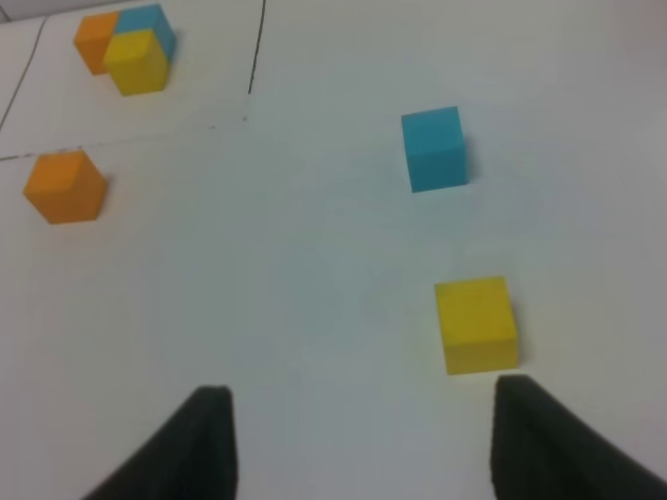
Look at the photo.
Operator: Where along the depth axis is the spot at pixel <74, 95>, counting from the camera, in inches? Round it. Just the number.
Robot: 24
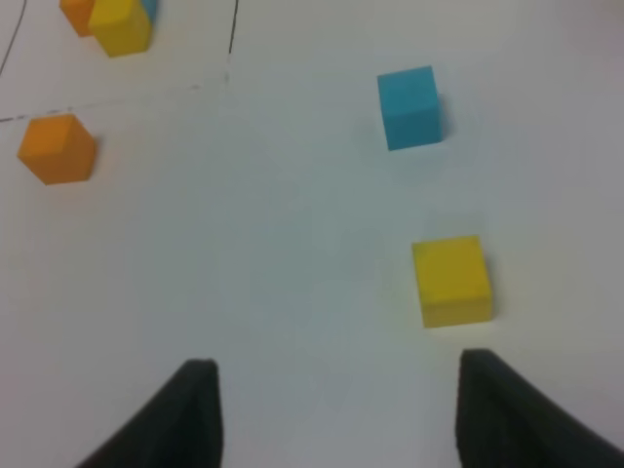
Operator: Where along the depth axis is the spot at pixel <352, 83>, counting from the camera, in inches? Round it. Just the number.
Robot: 19
